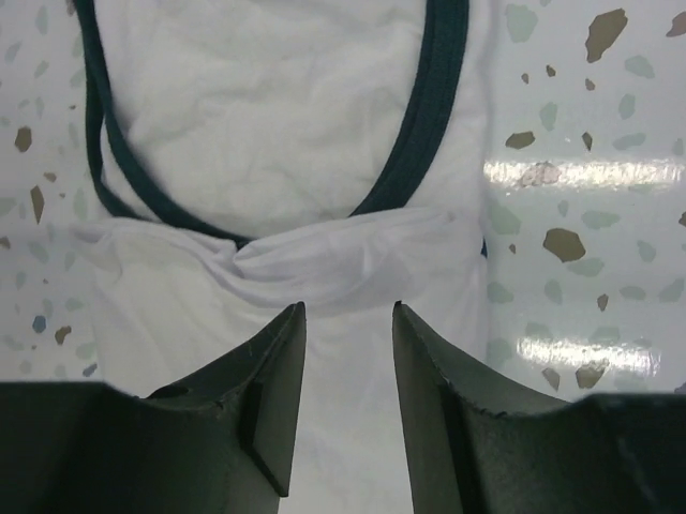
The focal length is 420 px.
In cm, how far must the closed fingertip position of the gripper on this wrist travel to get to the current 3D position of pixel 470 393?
7.9

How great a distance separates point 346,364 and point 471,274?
0.092 meters

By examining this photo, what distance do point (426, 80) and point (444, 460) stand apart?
0.192 m

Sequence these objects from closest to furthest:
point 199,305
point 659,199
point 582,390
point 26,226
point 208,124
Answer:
1. point 659,199
2. point 582,390
3. point 208,124
4. point 199,305
5. point 26,226

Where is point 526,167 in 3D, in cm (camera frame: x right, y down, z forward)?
(9.0, -5.0, 21.6)

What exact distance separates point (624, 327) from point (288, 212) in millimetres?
193

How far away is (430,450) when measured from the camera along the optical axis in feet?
0.264

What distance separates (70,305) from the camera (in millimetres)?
304

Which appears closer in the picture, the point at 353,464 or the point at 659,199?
the point at 659,199

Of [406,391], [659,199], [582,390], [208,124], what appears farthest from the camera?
[208,124]

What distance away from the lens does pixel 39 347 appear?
1.043 feet

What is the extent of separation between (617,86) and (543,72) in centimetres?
3.5

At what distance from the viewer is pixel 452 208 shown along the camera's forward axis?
228mm

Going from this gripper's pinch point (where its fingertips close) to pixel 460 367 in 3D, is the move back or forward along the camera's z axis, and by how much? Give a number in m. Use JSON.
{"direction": "back", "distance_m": 0.060}

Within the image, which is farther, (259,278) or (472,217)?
(259,278)

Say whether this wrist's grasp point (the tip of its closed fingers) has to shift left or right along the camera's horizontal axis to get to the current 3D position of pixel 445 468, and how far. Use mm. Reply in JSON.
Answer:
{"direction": "right", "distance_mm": 17}

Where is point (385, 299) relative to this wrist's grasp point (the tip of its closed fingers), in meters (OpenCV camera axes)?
(0.021, 0.003, 0.095)

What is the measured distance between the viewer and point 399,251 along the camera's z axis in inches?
9.37

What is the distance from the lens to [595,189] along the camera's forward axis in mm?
210

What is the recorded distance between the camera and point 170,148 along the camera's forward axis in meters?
0.265

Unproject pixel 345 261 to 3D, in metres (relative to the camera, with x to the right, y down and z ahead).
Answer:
(-0.003, -0.001, 0.247)

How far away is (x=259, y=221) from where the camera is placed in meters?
0.257

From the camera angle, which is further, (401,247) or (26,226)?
(26,226)

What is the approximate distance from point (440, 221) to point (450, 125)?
0.050 m

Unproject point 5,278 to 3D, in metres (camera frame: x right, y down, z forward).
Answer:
(-0.262, 0.012, 0.316)

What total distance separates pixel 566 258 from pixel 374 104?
0.131 m

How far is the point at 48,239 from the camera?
30.0 cm
